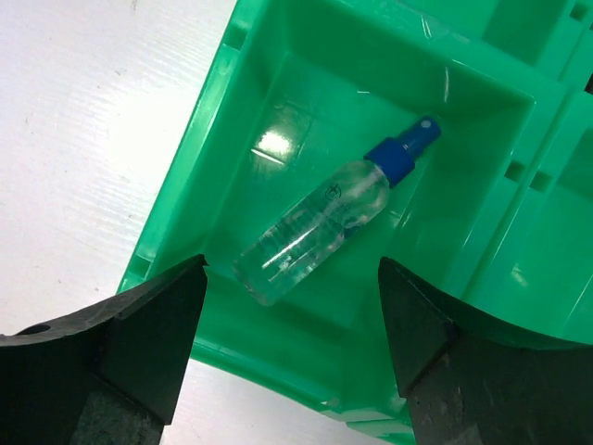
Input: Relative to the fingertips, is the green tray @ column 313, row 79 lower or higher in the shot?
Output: higher
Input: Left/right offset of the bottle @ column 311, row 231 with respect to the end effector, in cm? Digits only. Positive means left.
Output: -0.9
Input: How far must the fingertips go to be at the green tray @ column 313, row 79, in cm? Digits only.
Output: 10.9
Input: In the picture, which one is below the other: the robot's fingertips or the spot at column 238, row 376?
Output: the spot at column 238, row 376
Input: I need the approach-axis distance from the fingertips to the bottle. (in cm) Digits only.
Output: 2.8
